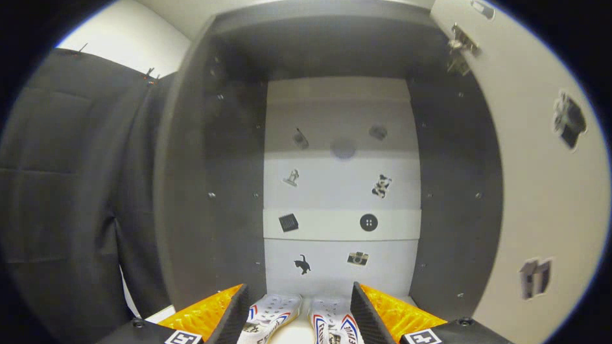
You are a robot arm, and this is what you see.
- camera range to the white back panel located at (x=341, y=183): 433 millimetres.
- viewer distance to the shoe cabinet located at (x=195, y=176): 223 millimetres.
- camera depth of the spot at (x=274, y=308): 289 millimetres.
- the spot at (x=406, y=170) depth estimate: 423 millimetres.
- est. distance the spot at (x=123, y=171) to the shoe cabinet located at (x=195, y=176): 747 millimetres.
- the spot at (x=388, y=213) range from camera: 407 millimetres.
